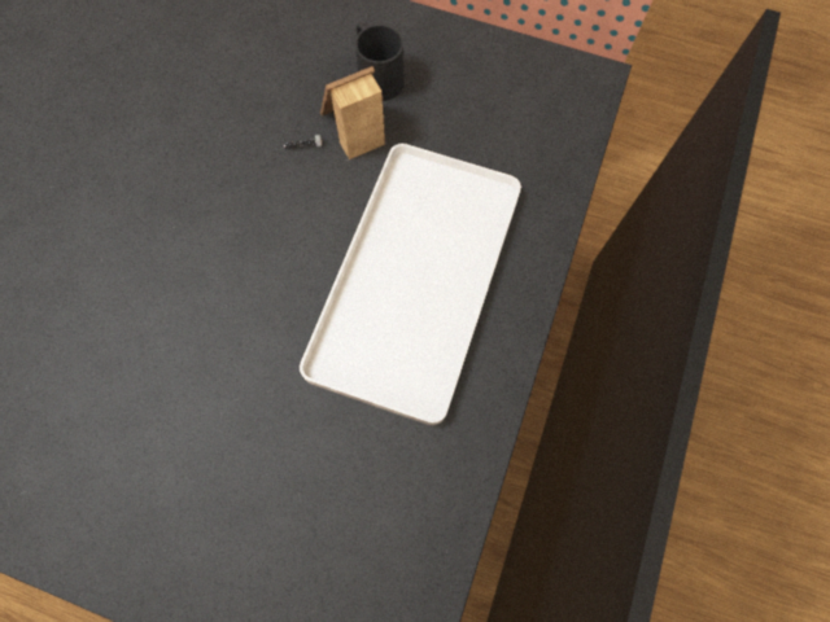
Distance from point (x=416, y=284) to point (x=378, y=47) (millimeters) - 386mm
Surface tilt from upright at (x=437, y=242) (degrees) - 90°
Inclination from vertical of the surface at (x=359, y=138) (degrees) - 0°
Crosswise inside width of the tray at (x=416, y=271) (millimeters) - 195mm
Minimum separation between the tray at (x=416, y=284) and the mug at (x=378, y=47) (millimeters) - 98mm
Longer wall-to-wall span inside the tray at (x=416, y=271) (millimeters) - 374mm
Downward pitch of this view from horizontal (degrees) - 71°
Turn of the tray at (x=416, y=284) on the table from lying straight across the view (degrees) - 71°
